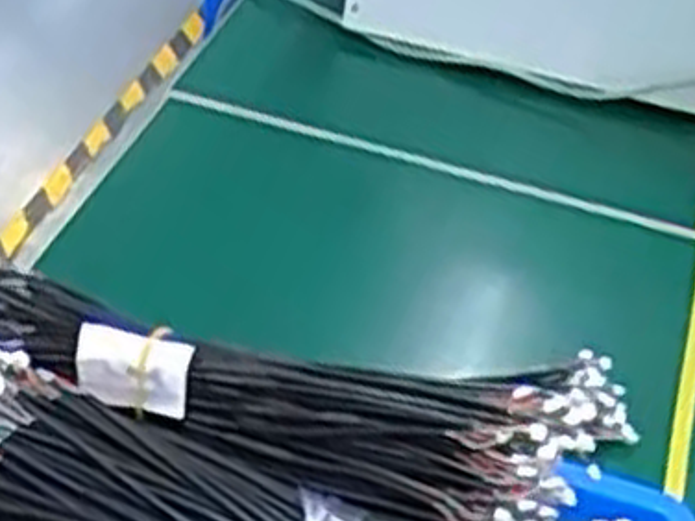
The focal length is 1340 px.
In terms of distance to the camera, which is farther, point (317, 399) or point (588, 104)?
point (588, 104)

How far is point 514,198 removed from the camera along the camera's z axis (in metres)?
0.94

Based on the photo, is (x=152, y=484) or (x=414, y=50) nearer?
(x=152, y=484)

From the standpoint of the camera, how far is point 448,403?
1.813 feet

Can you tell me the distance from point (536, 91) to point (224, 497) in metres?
0.57

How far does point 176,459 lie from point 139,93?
197.2 cm

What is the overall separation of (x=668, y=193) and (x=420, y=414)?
1.447 ft

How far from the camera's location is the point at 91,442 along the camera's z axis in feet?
1.84

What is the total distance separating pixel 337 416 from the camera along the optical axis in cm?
56.1

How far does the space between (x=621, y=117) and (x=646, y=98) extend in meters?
0.02

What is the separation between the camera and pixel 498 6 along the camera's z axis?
3.179 ft

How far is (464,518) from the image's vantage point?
0.55m

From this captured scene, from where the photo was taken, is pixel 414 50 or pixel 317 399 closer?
pixel 317 399

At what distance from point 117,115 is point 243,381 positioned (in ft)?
6.40

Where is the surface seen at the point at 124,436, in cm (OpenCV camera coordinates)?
(-9.5, 7.5, 56.6)

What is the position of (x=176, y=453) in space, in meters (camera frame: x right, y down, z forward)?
(-0.073, 0.082, 0.563)

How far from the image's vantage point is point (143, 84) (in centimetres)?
247.7

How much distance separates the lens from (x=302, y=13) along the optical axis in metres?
1.07

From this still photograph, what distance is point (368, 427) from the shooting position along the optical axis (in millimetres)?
558

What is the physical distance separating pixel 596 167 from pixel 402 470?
0.48 m

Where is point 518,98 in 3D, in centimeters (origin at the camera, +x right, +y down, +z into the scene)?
(13.0, -12.3, 104.2)
